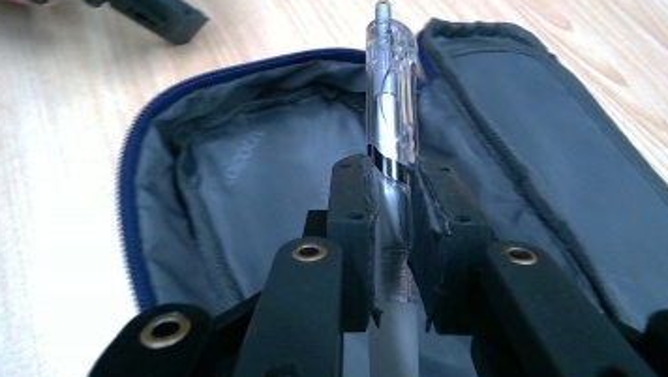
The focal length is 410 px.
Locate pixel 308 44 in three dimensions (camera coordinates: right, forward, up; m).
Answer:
(-0.014, 0.227, 0.081)

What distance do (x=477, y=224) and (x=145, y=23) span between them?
19.6 cm

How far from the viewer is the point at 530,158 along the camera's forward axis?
0.166 metres

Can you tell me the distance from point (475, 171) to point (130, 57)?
18.1 cm

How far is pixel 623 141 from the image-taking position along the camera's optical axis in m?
0.197

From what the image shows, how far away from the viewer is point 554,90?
0.202m

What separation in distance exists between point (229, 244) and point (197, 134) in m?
0.052

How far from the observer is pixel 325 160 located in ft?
0.616

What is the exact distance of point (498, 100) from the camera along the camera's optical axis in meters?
0.184

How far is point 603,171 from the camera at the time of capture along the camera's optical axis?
0.579ft

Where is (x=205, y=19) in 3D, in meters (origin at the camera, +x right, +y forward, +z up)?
(-0.065, 0.210, 0.087)

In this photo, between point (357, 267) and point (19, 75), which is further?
point (19, 75)

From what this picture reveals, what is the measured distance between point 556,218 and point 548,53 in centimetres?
12.4

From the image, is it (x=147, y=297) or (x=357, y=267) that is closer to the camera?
(x=357, y=267)

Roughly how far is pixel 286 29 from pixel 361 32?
4.3 cm

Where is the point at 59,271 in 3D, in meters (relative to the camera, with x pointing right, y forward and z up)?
(-0.106, 0.165, -0.032)

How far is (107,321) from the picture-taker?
0.158 meters

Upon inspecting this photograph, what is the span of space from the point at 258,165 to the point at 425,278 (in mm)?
114

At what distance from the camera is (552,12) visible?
253 millimetres

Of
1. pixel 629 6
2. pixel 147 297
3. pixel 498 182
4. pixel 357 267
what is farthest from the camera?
pixel 629 6

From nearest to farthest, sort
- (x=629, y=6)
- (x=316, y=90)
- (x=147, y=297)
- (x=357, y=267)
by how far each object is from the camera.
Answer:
(x=357, y=267)
(x=147, y=297)
(x=316, y=90)
(x=629, y=6)

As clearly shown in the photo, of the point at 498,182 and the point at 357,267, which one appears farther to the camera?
the point at 498,182

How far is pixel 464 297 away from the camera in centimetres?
7.6
